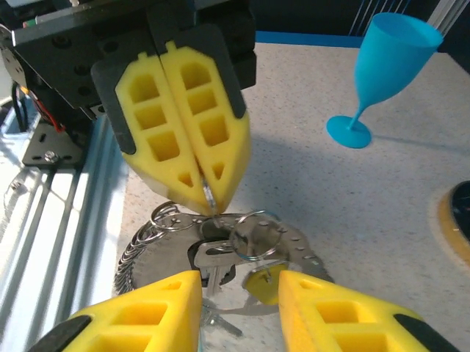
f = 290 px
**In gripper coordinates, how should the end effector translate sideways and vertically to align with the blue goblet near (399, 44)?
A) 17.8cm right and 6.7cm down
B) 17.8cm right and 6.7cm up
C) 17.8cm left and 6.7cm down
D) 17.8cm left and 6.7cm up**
B

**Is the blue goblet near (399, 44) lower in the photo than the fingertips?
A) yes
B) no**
B

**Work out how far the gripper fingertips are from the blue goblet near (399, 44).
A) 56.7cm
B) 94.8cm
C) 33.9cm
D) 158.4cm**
C

